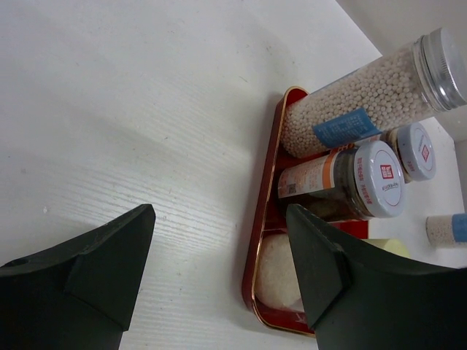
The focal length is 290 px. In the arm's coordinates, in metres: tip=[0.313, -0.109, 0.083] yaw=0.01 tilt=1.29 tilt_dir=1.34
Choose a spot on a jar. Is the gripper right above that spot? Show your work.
Jar: at (416, 83)
Spot straight below the gripper: (159, 226)
Gap right in the picture ≈ 0.118 m
Gap up in the picture ≈ 0.093 m
Picture right, in the arm's axes = (cos(yaw), sin(yaw)) = (cos(0.01), sin(0.01)) = (1.000, 0.010)
Picture up, in the arm's axes = (-sin(yaw), cos(yaw)) = (-0.010, 1.000)
Move = gap right × picture right + gap up × picture up = 0.118 × (1.000, 0.010) + 0.093 × (-0.010, 1.000) = (0.117, 0.094) m
Goal = tip + move = (0.313, -0.109) + (0.117, 0.094) = (0.430, -0.015) m
Distance to move = √(0.117² + 0.094²) = 0.150 m
Lined up (within 0.02 m)? 0.150 ≥ 0.02, so no
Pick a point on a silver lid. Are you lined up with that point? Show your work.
Silver lid: at (446, 72)
Spot straight below the gripper: (159, 226)
Gap right in the picture ≈ 0.120 m
Gap up in the picture ≈ 0.093 m
Picture right, in the arm's axes = (cos(yaw), sin(yaw)) = (cos(0.01), sin(0.01)) = (1.000, 0.010)
Picture up, in the arm's axes = (-sin(yaw), cos(yaw)) = (-0.010, 1.000)
Move = gap right × picture right + gap up × picture up = 0.120 × (1.000, 0.010) + 0.093 × (-0.010, 1.000) = (0.119, 0.094) m
Goal = tip + move = (0.313, -0.109) + (0.119, 0.094) = (0.432, -0.015) m
Distance to move = √(0.119² + 0.094²) = 0.152 m
Lined up (within 0.02 m)? 0.152 ≥ 0.02, so no
